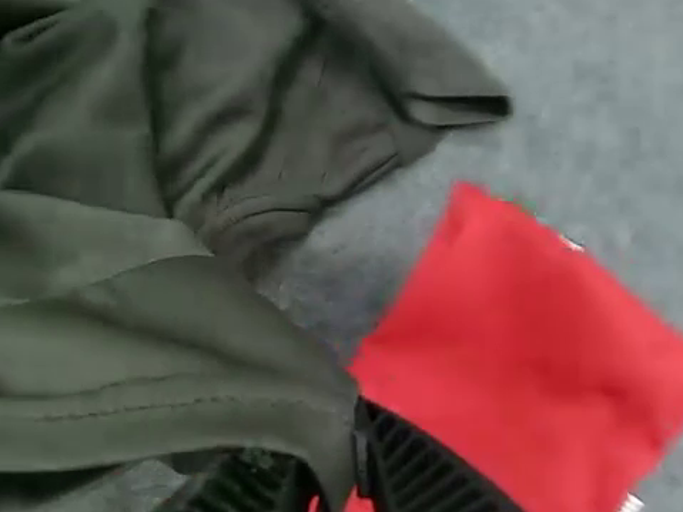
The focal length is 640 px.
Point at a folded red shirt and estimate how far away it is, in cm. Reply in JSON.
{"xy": [528, 368], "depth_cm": 29.6}
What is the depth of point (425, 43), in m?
0.339
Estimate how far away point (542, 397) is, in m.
0.299
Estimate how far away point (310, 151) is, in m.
0.314
